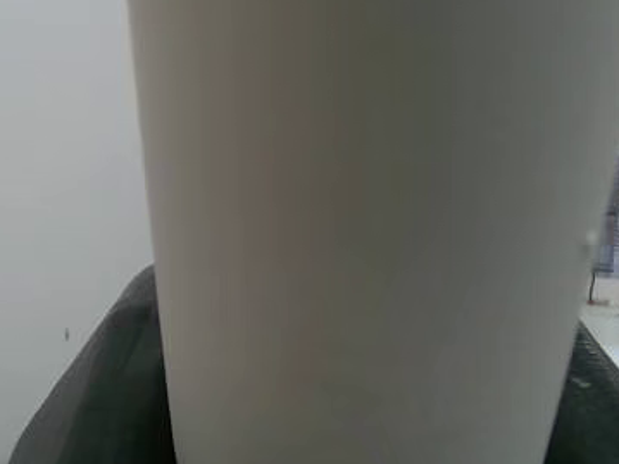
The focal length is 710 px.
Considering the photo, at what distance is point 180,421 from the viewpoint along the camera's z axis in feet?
0.191

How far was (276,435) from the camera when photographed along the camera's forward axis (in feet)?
0.174

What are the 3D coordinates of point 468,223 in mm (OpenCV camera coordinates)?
(12, -1, 55)

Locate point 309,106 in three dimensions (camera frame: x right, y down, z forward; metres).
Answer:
(0.000, -0.009, 0.051)

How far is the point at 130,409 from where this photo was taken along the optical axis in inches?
2.33

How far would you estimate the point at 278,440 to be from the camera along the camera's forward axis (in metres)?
0.053

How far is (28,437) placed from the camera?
2.33 inches

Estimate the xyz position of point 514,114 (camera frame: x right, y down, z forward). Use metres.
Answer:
(0.015, -0.009, 0.052)

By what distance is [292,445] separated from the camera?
53 mm

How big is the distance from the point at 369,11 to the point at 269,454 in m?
0.033

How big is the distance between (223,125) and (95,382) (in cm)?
2.6

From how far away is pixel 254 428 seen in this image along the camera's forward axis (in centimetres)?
5.3

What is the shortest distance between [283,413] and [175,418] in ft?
0.037

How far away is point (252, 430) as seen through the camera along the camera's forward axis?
2.10 inches

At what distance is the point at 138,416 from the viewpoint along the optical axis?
5.9cm
